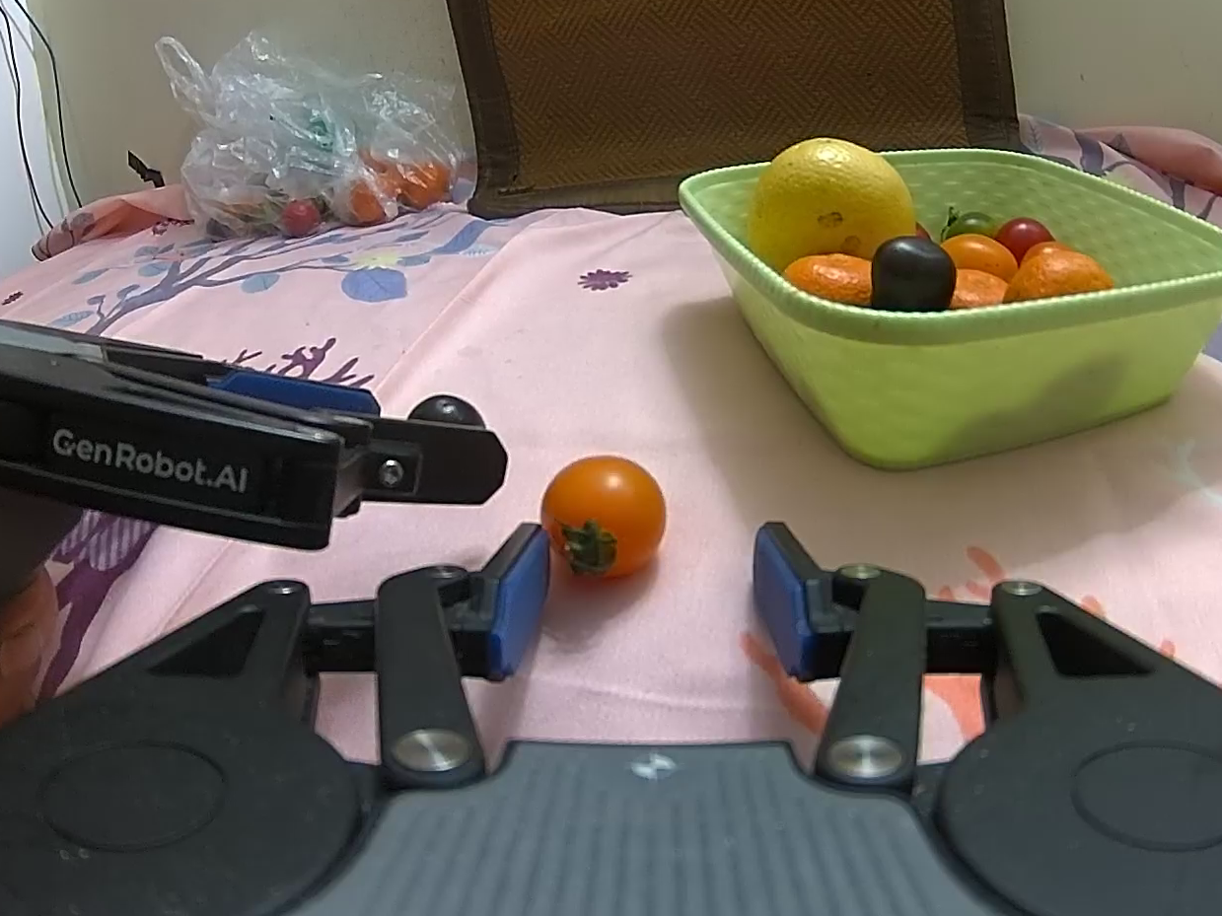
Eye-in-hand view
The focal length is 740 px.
Q: Which way, left or right in the camera view, would the orange tomato near column 604, row 514 need to slide to close the horizontal gap with the large yellow citrus near column 828, row 203?
A: Right.
Q: If this photo were flipped vertically, top to bottom, would the large yellow citrus near column 828, row 203 be on the right or left side of the orange tomato near column 604, row 514?
A: Right.
Q: Which side edge, left or right, could the green basket near column 962, row 376 reach only after the longer sideways trip?
A: Left.
Q: To touch the large yellow citrus near column 828, row 203, would the camera have to travel farther than the orange tomato near column 604, row 514 is from it?
A: Yes.
